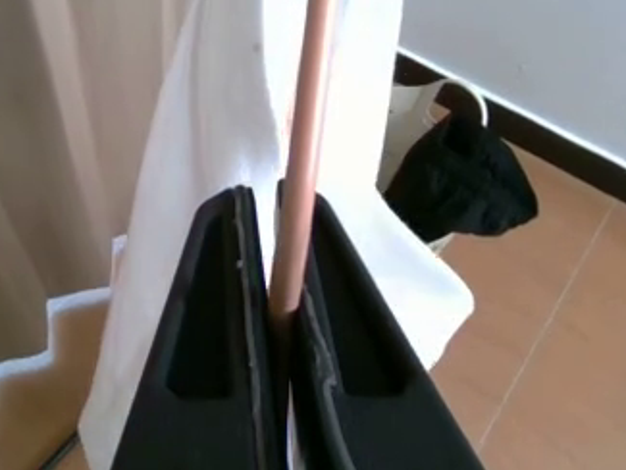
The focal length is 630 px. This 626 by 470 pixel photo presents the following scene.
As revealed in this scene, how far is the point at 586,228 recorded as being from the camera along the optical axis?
5.553ft

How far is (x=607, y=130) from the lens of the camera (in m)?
1.55

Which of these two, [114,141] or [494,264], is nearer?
[114,141]

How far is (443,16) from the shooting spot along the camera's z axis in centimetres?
156.4

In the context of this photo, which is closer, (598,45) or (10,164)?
(10,164)

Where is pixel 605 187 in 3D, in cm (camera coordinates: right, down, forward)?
(71.0, -11.7, 167.0)

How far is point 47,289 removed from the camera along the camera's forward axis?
3.668 feet

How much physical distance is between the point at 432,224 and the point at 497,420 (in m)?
0.46

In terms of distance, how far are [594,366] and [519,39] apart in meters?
0.75

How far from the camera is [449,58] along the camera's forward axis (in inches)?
64.35

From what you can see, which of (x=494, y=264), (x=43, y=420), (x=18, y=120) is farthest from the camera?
(x=494, y=264)

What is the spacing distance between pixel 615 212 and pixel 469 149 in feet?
2.41

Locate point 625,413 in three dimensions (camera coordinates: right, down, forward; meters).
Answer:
(0.641, 0.373, 1.415)

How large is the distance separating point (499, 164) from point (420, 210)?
160 millimetres

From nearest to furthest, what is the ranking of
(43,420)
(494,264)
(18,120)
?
(18,120) → (43,420) → (494,264)

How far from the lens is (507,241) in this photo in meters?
1.63

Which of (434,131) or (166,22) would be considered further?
(434,131)

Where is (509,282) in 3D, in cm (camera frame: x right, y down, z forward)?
(45.3, 11.1, 156.7)

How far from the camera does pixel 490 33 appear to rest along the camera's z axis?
1529 millimetres

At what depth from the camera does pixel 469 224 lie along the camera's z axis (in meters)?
1.18

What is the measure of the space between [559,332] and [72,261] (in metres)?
1.08

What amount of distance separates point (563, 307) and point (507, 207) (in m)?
0.50

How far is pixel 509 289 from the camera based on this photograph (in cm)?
155.5
